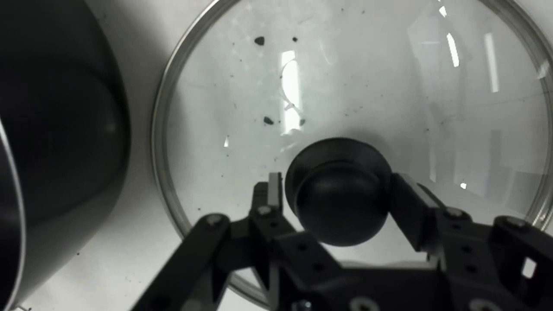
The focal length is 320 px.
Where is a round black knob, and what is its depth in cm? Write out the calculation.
Position in the image: (337, 184)
Edges: (332, 244), (341, 138)
Apparent span = √((341 − 332)² + (244 − 138)²) = 106 px
Actual span ≈ 5.4 cm
Distance = focal length × actual span / apparent span = 320 × 5.4 / 106 = 16.3 cm
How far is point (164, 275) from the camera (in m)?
0.090
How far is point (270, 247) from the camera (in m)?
0.104
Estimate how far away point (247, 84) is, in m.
0.203
